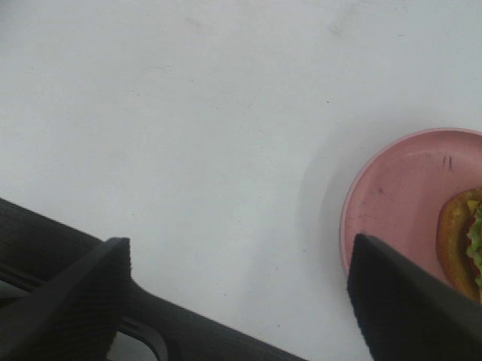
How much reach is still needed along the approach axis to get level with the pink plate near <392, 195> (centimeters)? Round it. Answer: 21 centimeters
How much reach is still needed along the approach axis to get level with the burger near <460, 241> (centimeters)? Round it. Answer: 17 centimeters
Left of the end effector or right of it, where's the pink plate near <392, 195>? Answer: Right
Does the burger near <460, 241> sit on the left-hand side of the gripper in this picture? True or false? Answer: False
